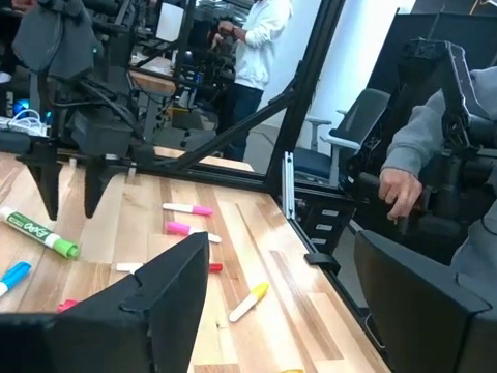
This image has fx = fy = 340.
Q1. If this image is rotated 90 degrees clockwise, would the blue-capped marker at pixel [17, 274] end up above or below the gripper?
[A] below
[B] above
A1. B

Q2. If the arm reached for the image centre instead of the green marker at pixel [19, 222], which way would it need to shift to reach the green marker at pixel [19, 222], left or right?
[A] left
[B] right
A2. A

